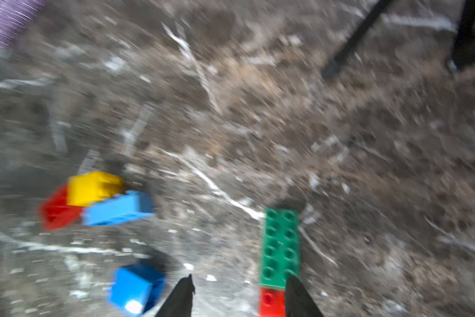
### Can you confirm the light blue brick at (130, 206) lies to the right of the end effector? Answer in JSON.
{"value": false}

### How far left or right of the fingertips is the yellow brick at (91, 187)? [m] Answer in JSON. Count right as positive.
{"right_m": -0.17}

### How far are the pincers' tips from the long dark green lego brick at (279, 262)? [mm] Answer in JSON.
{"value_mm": 91}

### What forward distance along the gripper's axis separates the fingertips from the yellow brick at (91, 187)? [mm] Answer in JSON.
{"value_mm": 140}

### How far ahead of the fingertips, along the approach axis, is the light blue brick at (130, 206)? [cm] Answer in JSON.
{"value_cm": 12}

